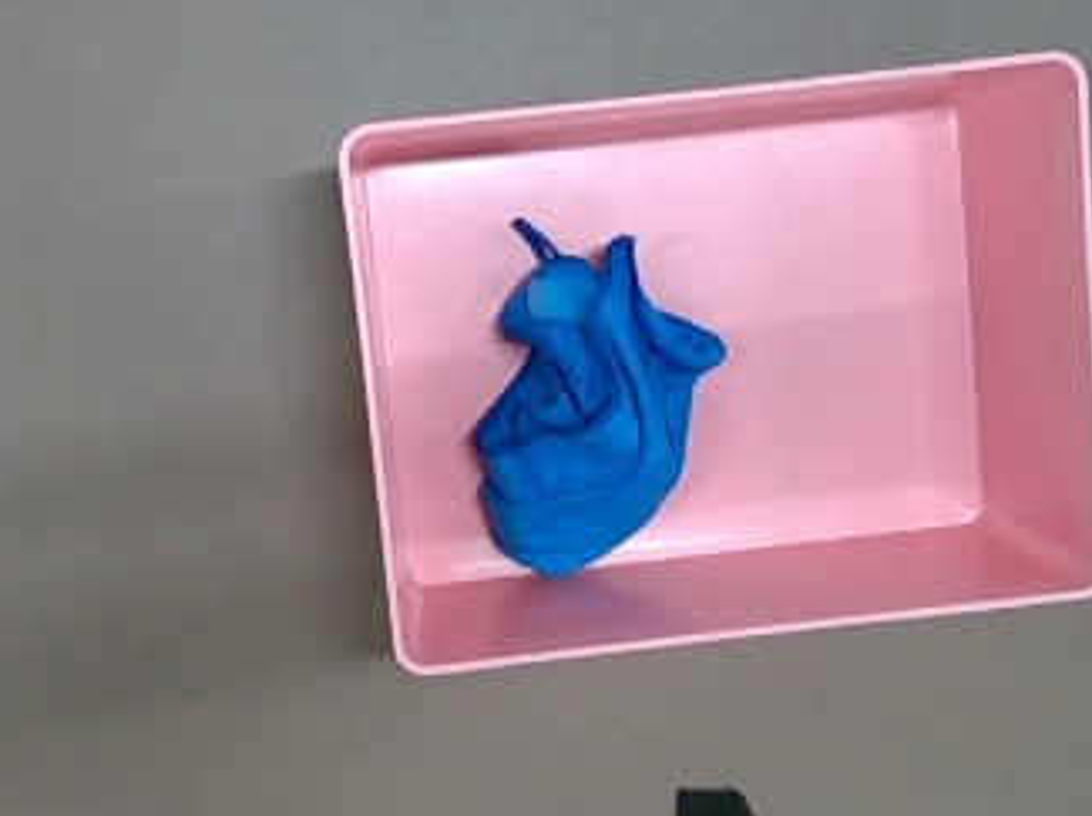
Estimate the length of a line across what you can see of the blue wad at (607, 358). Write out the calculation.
Physical span ≈ 16.8 cm
Edge pixels: (566, 573), (630, 240)
Span in pixels = √((630 − 566)² + (573 − 240)²) = 339 px
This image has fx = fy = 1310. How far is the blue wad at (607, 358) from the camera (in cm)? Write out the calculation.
Depth = focal length × physical span ÷ span in pixels = 1310 × 16.8 ÷ 339 = 64.9 cm
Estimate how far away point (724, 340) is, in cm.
63.6
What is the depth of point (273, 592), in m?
0.666
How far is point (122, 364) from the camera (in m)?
0.653
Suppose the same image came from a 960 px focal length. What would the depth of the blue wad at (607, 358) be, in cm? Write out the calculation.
Depth = focal length × physical span ÷ span in pixels = 960 × 16.8 ÷ 339 = 47.6 cm
